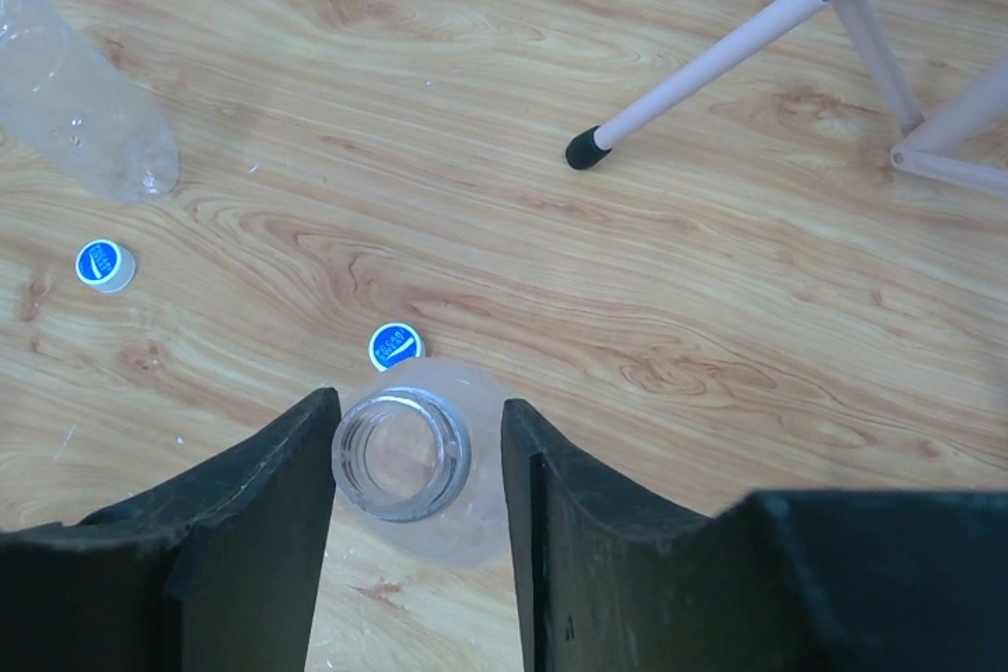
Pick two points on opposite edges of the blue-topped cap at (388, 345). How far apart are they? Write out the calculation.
True size ≈ 2.9 cm
Endpoints: (369, 353), (417, 334)
Apparent size = √((417 − 369)² + (353 − 334)²) = 52 px
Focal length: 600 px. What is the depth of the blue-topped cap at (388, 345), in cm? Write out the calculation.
Distance from the camera = focal length × true size / apparent size = 600 × 2.9 / 52 = 33.5 cm
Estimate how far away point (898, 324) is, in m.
0.326
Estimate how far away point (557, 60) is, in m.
0.385
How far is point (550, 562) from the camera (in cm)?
8.1
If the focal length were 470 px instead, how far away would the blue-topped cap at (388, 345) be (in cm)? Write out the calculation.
Distance from the camera = focal length × true size / apparent size = 470 × 2.9 / 52 = 26.2 cm
